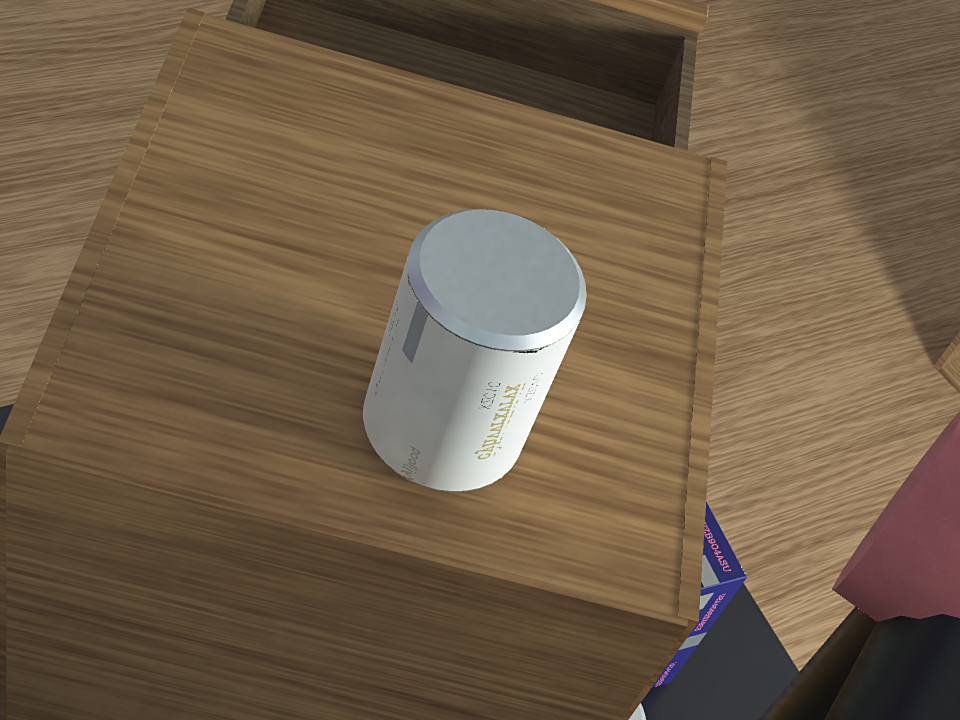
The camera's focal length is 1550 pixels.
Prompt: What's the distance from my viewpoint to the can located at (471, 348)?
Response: 59.9 cm

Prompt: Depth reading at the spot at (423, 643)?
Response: 71.1 cm

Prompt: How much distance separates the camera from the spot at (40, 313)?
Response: 216.0 cm

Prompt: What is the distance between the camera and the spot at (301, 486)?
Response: 66.4 cm

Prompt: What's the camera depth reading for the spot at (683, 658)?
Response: 112.3 cm

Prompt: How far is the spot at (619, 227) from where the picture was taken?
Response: 80.8 cm

